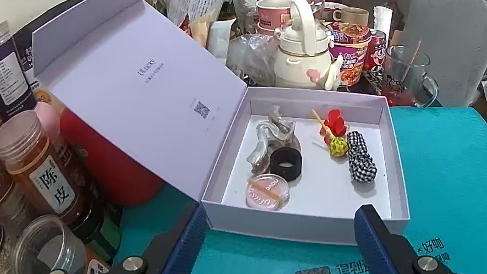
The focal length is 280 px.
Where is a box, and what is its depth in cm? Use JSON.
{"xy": [112, 58], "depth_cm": 27.9}
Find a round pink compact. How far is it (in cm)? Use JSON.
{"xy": [267, 192], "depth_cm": 34.1}
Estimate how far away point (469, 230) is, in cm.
28.9
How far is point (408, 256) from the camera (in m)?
0.077
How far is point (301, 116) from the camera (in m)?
0.461
